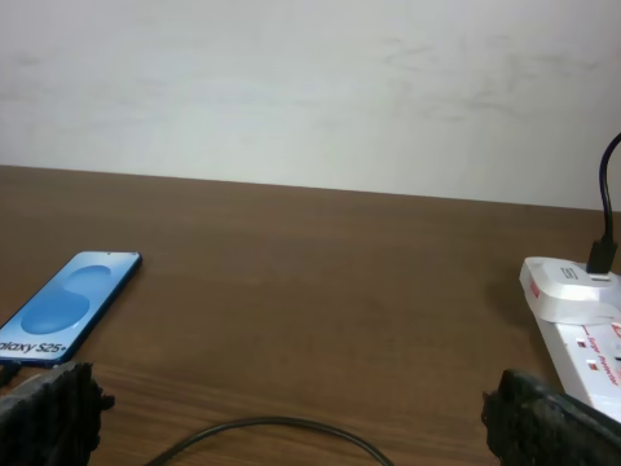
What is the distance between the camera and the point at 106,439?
26.9 cm

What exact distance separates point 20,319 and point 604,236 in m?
0.488

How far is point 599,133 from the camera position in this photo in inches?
21.55

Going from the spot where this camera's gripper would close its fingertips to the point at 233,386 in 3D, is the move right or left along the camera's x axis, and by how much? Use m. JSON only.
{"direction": "left", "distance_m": 0.054}

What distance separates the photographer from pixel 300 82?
0.576 m

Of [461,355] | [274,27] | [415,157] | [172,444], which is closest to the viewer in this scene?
[172,444]

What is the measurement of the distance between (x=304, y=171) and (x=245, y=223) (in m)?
0.147

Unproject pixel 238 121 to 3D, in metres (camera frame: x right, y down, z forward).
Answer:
(-0.106, -0.165, 0.616)

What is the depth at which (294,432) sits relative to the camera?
27.8 cm

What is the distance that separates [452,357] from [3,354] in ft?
1.170

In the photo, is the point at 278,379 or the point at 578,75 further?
the point at 578,75

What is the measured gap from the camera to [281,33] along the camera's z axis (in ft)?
1.806

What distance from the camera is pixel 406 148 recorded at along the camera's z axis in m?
0.596

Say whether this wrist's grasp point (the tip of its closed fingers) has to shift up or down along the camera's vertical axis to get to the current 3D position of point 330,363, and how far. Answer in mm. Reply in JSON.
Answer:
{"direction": "down", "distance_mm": 69}

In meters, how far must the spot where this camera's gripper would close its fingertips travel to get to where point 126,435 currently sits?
0.236

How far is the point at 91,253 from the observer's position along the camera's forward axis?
45.1 centimetres

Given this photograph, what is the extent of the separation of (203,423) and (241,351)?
7.0 centimetres

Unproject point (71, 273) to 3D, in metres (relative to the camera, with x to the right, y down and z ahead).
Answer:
(-0.242, 0.041, 0.417)

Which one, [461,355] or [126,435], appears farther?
[461,355]

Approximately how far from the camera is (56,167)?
27.74 inches

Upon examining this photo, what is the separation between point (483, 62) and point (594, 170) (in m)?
0.212

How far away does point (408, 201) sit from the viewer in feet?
2.000

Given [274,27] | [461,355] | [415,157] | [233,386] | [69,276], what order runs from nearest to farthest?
[233,386] → [461,355] → [69,276] → [274,27] → [415,157]

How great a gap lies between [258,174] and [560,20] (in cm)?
43.5

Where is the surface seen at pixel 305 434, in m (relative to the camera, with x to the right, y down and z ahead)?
(-0.003, 0.133, 0.278)

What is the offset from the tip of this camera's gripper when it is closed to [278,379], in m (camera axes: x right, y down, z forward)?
(-0.021, 0.077, 0.223)

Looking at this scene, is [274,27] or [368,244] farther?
[274,27]
